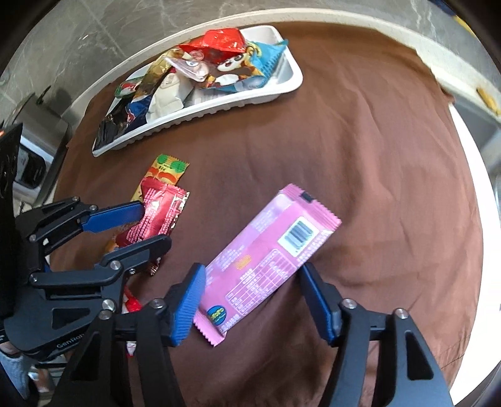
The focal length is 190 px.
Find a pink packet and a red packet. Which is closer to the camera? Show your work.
Pink packet: pixel (269, 260), depth ≈ 11.6 cm
Red packet: pixel (160, 213), depth ≈ 14.5 cm
Comparison: 11.6 < 14.5
Answer: pink packet
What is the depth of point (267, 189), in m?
0.145
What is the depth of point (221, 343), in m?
0.119
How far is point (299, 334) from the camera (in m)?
0.111
